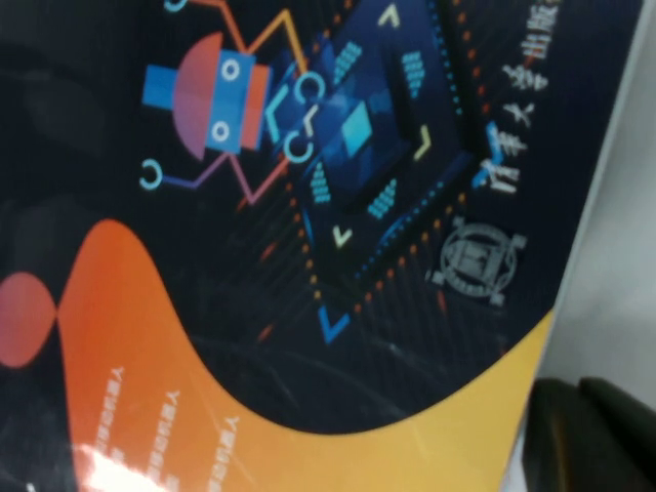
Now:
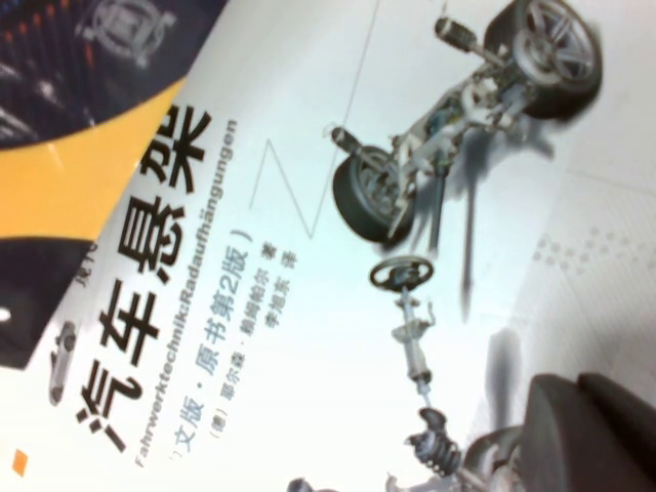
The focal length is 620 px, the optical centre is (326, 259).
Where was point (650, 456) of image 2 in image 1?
on the gripper
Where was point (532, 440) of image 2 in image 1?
on the gripper
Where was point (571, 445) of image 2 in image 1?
on the gripper
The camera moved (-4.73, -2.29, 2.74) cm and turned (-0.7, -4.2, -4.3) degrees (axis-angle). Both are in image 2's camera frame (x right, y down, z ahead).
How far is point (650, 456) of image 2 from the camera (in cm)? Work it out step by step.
Same point in image 1: it moves with the camera, so can't triangulate
Depth ~ 8.9 cm
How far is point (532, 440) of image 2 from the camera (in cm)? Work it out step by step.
Same point in image 1: it moves with the camera, so can't triangulate
Depth ~ 11.4 cm
